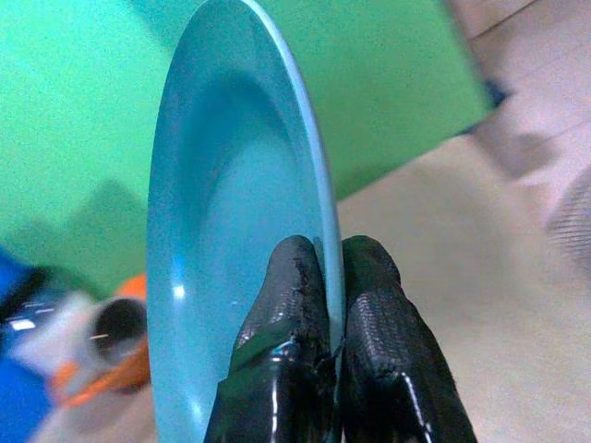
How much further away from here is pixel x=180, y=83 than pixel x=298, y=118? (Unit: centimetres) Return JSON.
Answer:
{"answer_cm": 10.5}
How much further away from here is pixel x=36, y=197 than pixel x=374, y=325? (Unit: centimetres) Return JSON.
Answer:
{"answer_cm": 41.9}
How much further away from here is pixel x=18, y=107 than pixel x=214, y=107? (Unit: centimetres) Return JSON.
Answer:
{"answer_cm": 24.5}
